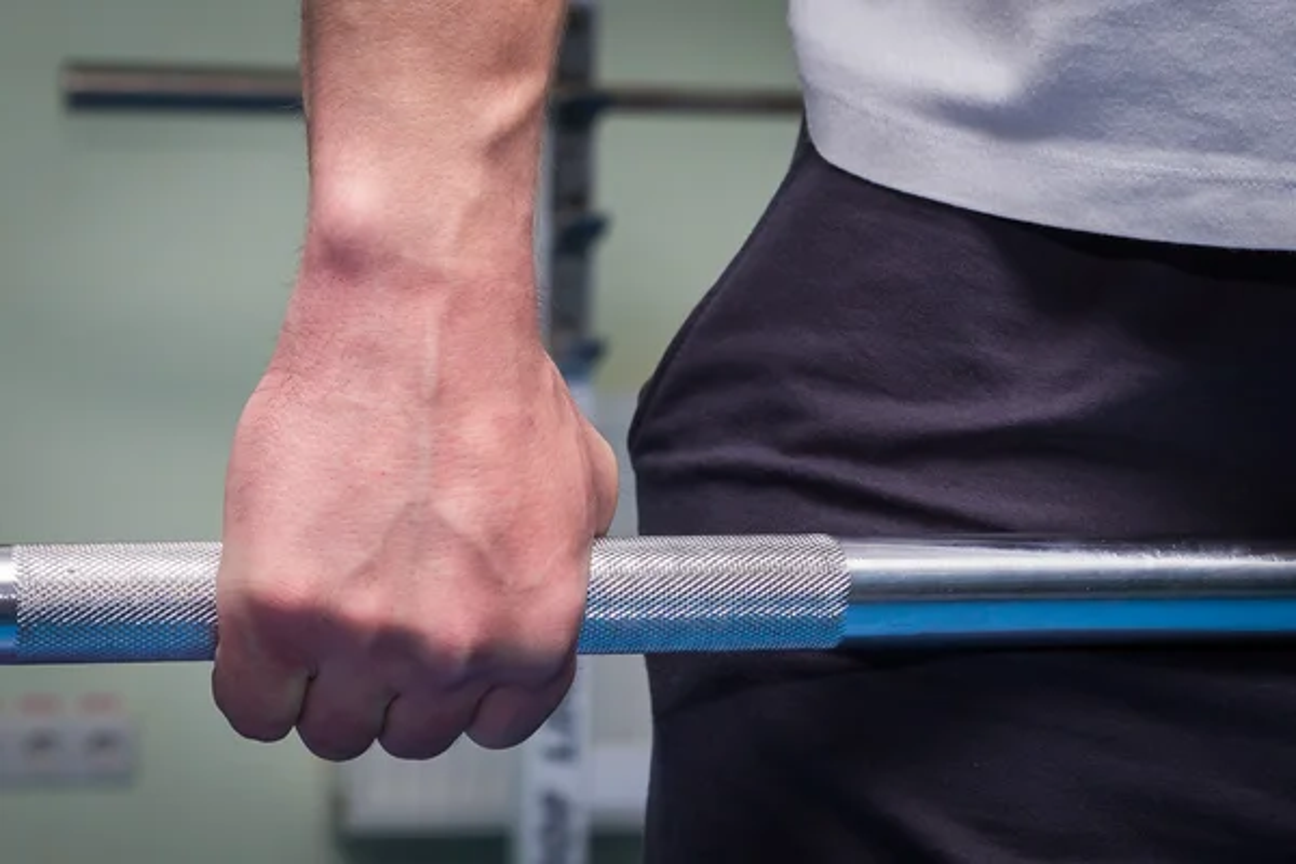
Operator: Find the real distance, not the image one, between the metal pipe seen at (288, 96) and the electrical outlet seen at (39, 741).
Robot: 0.85 m
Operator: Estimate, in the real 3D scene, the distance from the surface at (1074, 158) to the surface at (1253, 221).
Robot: 0.06 m
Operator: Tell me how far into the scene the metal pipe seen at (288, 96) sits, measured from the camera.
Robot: 2.05 m
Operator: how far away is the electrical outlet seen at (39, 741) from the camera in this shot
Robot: 2.62 m
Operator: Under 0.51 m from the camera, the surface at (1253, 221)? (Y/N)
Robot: N
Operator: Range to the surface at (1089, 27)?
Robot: 0.91 m
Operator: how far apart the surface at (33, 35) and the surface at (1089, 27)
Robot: 1.77 m
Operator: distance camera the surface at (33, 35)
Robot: 2.52 m
